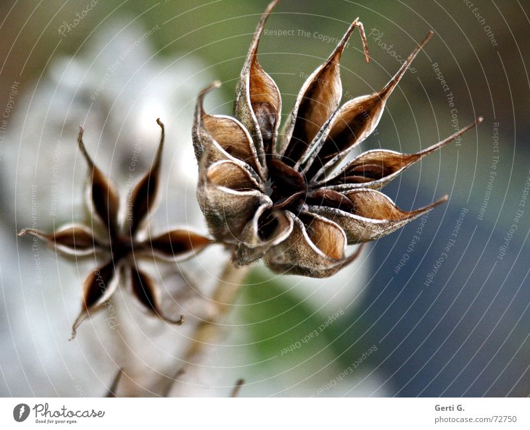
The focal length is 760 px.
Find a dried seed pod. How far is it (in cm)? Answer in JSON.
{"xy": [122, 240], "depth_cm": 8.9}
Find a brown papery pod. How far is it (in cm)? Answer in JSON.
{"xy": [381, 165], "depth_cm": 8.2}
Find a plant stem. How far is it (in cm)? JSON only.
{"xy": [212, 322], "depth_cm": 9.5}
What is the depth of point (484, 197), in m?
0.117
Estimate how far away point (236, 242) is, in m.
0.077
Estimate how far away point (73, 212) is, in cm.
9.4
